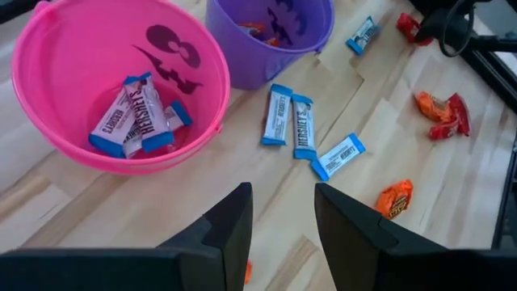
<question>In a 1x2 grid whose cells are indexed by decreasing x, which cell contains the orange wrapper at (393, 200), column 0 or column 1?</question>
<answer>column 0</answer>
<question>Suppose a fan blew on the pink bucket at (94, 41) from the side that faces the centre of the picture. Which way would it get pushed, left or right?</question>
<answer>left</answer>
